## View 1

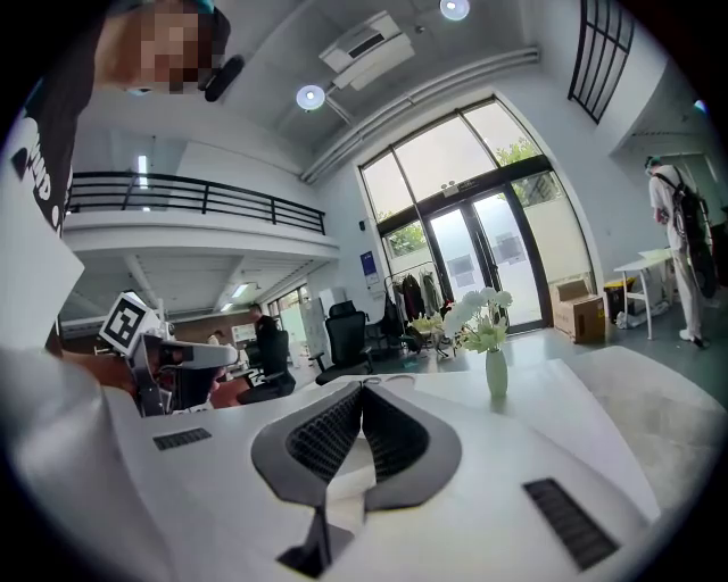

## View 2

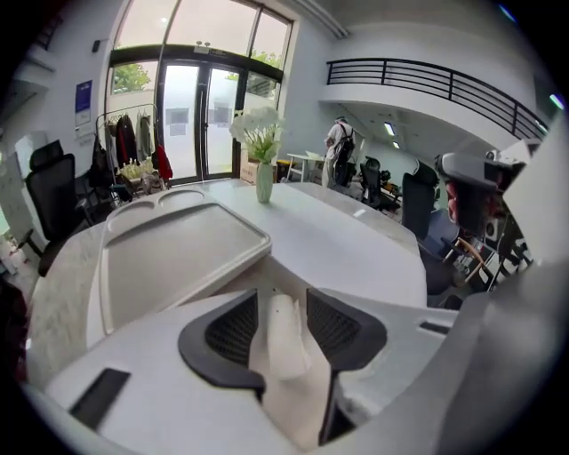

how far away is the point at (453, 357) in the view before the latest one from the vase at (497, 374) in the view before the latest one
roughly 2.49 m

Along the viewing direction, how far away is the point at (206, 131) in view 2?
About 2.23 m.

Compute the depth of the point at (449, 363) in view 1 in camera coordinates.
The depth is 2.29 m.

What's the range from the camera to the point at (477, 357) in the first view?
Somewhere near 2.18 m.

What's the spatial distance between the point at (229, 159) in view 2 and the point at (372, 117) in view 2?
It's about 5.45 m.

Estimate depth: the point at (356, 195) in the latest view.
It's roughly 4.04 m from the lens.

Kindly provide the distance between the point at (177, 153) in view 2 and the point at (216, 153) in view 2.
Close to 0.85 m.

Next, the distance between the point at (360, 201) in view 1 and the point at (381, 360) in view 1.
I get 3.38 m.

